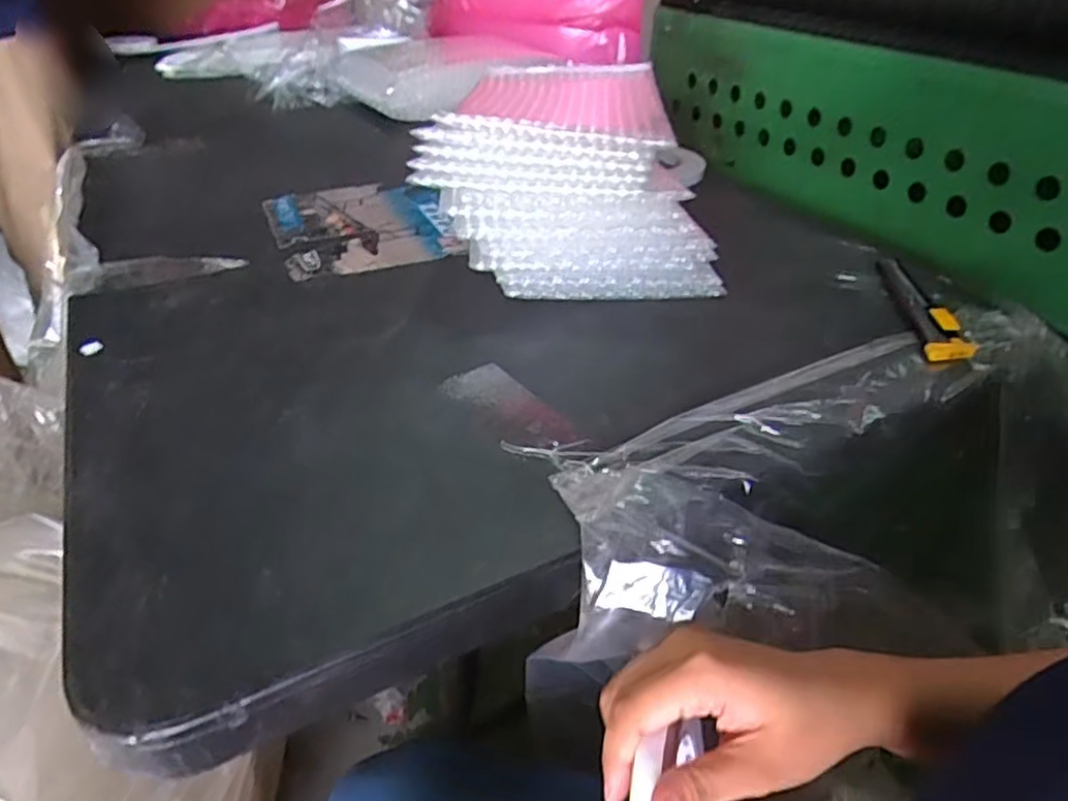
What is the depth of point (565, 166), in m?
0.493
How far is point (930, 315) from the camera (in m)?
0.555
